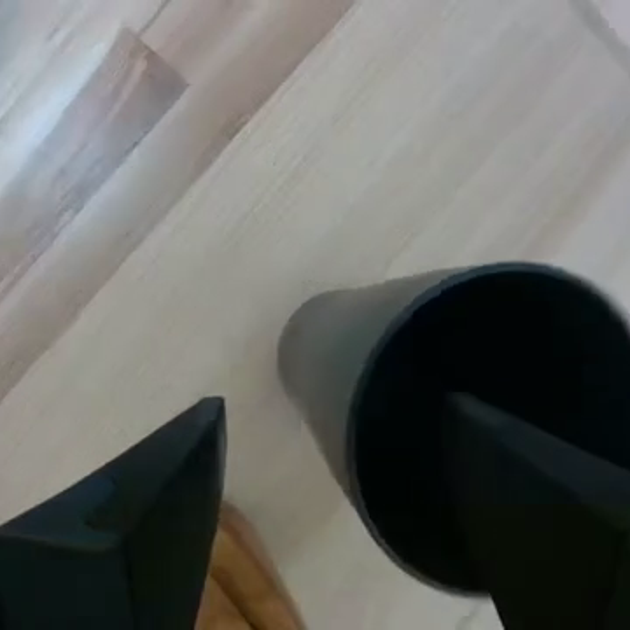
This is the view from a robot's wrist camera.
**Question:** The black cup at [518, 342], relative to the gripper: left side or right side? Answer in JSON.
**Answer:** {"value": "right"}

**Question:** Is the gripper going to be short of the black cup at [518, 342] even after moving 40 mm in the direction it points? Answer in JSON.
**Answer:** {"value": true}

